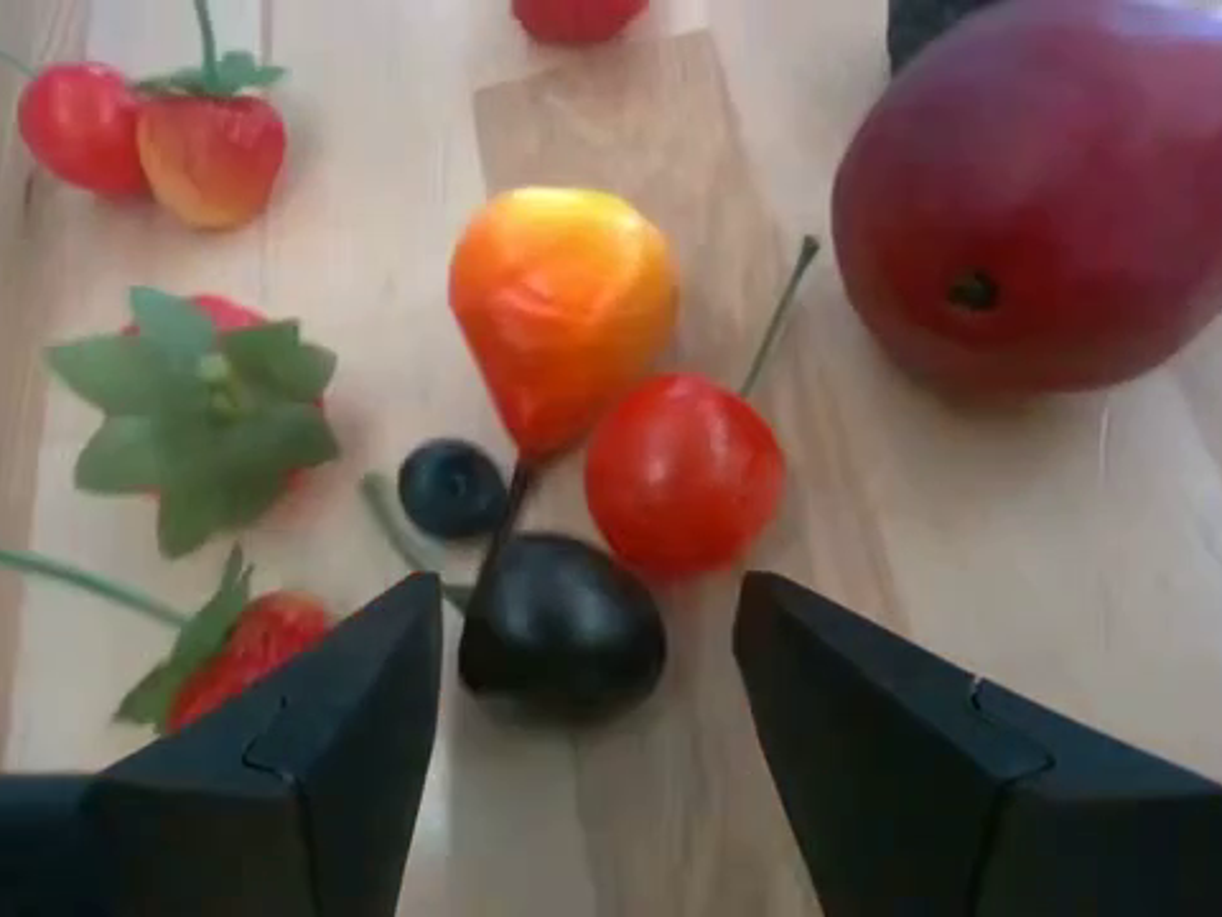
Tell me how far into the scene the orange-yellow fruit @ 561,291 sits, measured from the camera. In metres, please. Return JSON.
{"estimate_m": 0.109}
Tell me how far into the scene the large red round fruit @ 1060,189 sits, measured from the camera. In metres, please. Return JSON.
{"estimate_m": 0.085}
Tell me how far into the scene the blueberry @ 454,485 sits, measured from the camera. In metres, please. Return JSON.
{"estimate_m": 0.119}
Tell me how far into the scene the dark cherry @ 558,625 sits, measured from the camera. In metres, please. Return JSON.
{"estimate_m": 0.101}
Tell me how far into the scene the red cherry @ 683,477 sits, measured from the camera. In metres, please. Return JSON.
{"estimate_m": 0.102}
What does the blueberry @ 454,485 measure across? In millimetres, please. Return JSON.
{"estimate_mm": 16}
